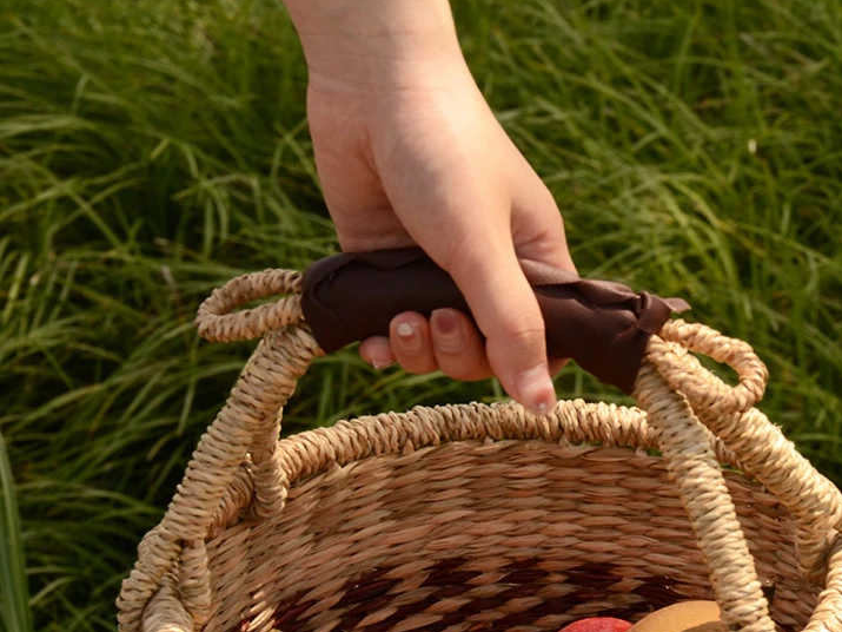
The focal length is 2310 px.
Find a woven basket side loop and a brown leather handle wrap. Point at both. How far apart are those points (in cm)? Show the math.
Woven basket side loop: at (718, 544), depth: about 94.1 cm
Brown leather handle wrap: at (426, 285), depth: about 96.5 cm
Gap in the image plane: about 16.2 cm
Depth gap = 96.5 - 94.1 = 2.4 cm
Distance = sqrt(gap in the image plane^2 + depth gap^2) = sqrt(16.2^2 + 2.4^2) = 16.4 cm
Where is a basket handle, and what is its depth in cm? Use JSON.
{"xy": [590, 342], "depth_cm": 95.7}
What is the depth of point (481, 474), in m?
1.203
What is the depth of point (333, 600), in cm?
119.9
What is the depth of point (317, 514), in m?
1.168
